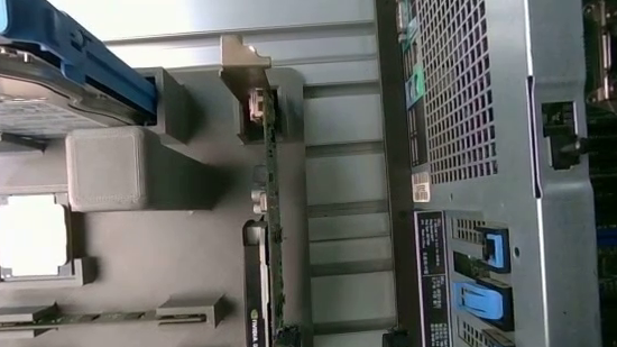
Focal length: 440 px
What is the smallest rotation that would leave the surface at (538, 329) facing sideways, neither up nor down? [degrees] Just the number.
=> 9
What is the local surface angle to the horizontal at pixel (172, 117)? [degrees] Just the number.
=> 88
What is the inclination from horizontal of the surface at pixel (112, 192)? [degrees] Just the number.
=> 5
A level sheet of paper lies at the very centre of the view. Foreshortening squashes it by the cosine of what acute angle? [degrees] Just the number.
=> 7
